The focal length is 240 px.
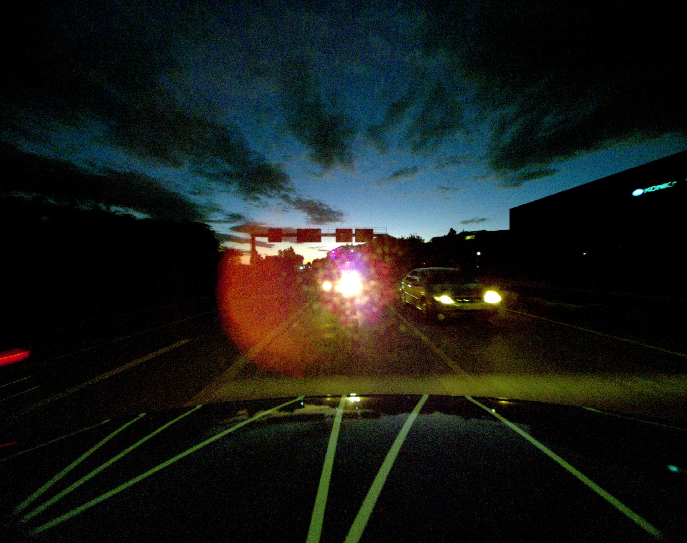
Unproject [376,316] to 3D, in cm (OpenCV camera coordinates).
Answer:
(107, 143, 818)

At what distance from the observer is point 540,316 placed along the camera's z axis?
285 inches

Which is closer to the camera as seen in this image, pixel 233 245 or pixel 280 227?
pixel 233 245

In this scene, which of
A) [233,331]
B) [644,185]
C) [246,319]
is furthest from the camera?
[644,185]

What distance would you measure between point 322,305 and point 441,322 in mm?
5662

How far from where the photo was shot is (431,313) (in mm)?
6243

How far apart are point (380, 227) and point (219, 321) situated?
3350 cm

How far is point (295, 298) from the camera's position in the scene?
46.9 ft

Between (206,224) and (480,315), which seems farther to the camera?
(206,224)

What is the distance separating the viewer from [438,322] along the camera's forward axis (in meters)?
7.09

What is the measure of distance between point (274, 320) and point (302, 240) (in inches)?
1279

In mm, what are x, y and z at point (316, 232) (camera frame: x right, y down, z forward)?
(-4548, -6717, 38765)

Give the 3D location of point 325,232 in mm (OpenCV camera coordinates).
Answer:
(-3072, -6722, 38690)

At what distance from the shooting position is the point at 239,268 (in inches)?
1475

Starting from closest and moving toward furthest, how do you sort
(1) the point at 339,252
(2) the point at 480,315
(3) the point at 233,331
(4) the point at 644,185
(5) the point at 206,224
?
(2) the point at 480,315 → (3) the point at 233,331 → (1) the point at 339,252 → (5) the point at 206,224 → (4) the point at 644,185

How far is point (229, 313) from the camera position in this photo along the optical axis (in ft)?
32.8

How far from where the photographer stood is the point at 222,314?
380 inches

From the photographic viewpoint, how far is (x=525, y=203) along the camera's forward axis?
55.9m

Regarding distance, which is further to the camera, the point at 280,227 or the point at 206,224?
the point at 280,227

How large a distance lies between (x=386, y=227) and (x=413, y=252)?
32.7 metres

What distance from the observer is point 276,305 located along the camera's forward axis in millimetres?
11847

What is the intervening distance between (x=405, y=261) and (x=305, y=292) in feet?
177

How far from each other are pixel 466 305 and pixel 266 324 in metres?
5.79
